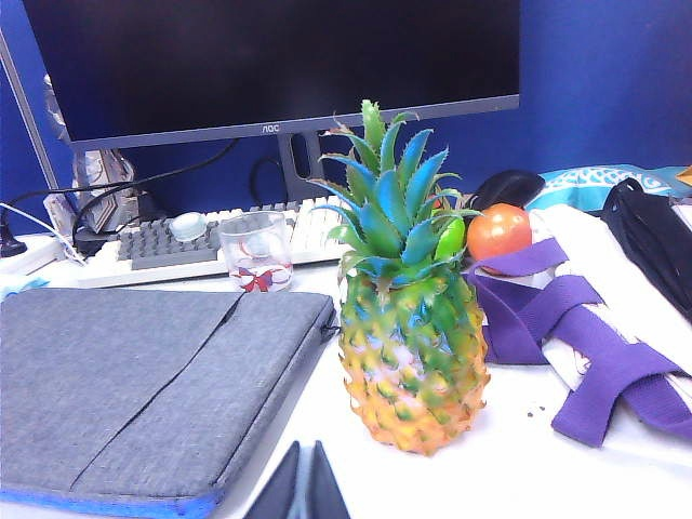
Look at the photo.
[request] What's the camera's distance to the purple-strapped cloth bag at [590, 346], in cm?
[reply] 33.8 centimeters
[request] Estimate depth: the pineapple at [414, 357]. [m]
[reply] 0.294 meters
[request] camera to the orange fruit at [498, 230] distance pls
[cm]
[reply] 51.5 centimeters
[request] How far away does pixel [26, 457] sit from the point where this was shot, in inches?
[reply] 13.5 inches
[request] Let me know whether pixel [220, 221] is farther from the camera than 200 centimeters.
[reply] nope
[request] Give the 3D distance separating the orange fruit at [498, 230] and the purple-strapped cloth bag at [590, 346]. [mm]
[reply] 198 millimeters
